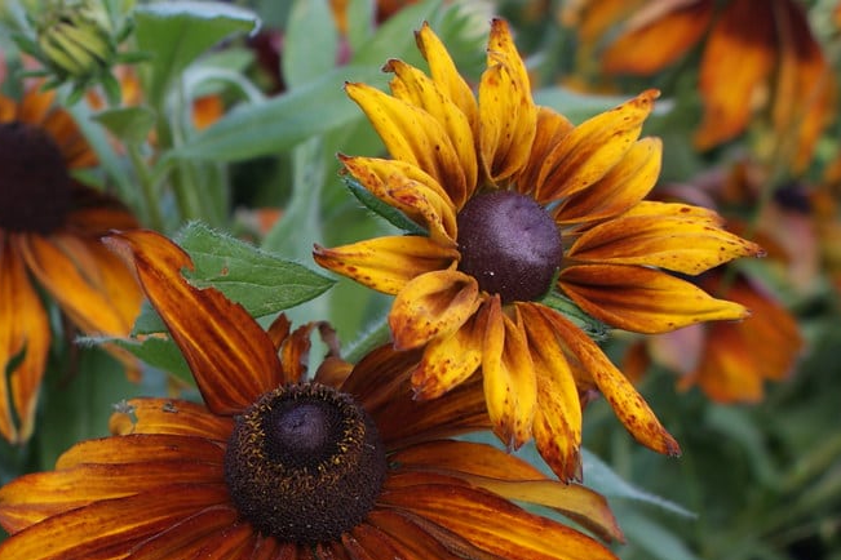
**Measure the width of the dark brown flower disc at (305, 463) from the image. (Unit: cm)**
The dark brown flower disc at (305, 463) is roughly 2.1 cm across.

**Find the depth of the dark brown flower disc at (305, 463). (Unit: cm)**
Along the camera's viewing axis, the dark brown flower disc at (305, 463) is 23.9 cm out.

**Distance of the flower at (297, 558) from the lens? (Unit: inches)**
From the viewpoint of this photo, the flower at (297, 558) is 9.7 in away.

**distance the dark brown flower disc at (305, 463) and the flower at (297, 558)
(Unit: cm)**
From the dark brown flower disc at (305, 463) to the flower at (297, 558) it is 1.4 cm.

